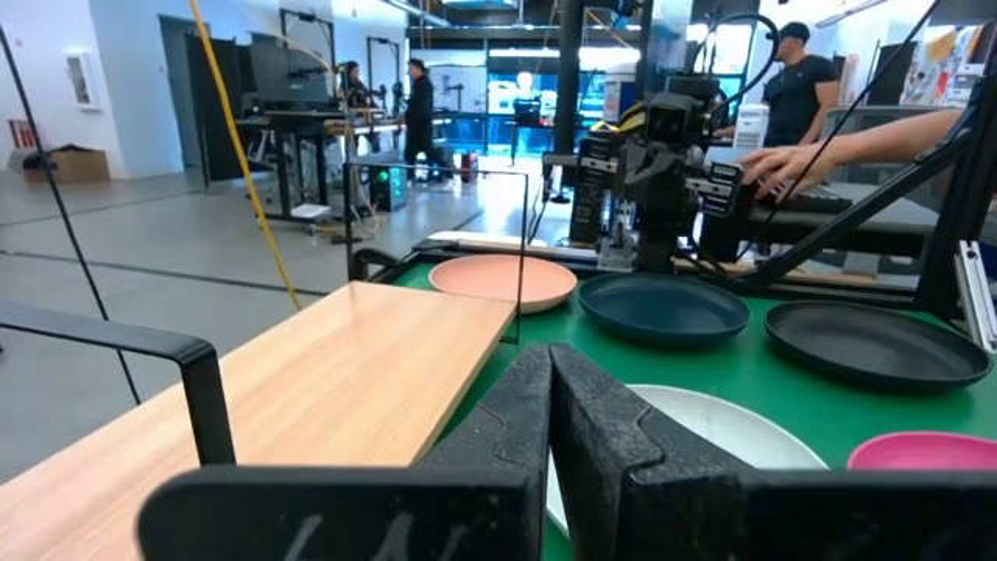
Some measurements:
For the TCP to aim directly at the white plate at pixel (742, 433), the required in-plane correction is 17.3 centimeters right and 18.2 centimeters down.
For the fingertips to be even with the white plate at pixel (742, 433), the arm must advance 22.6 centimeters.
